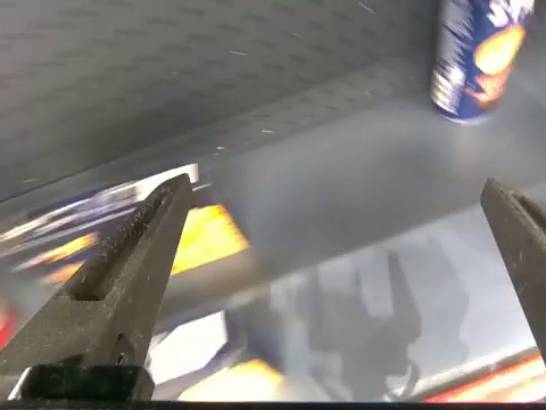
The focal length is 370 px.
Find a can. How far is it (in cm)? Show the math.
Position in the image: (482, 27)
Edge pixels: (438, 52), (512, 63)
Size in pixels = √((512 - 438)² + (63 - 52)²) = 75 px
True size ≈ 6.7 cm
Depth = focal length · true size / size in pixels = 370 · 6.7 / 75 = 33.1 cm
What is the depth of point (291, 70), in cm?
37.7
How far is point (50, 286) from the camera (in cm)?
38.5
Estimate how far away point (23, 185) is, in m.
0.402
